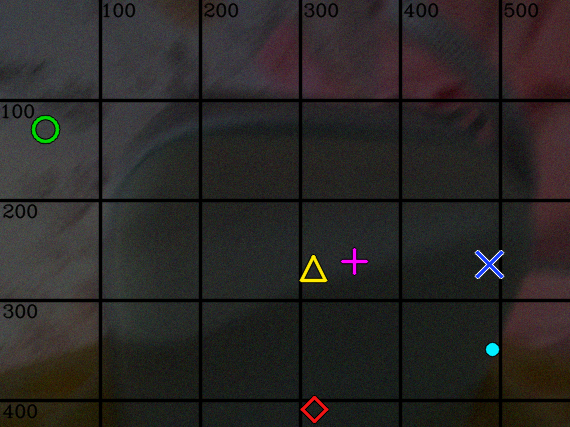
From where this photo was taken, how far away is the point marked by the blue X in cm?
About 5.4 centimeters.

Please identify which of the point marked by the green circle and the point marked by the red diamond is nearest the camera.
The point marked by the red diamond is the nearer one.

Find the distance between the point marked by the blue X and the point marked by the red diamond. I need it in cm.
3.7 centimeters or so.

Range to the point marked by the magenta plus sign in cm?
I'd say 5.0 centimeters.

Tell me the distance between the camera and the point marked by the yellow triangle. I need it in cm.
It's roughly 5.0 centimeters from the lens.

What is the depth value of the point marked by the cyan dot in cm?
That's 6.1 centimeters.

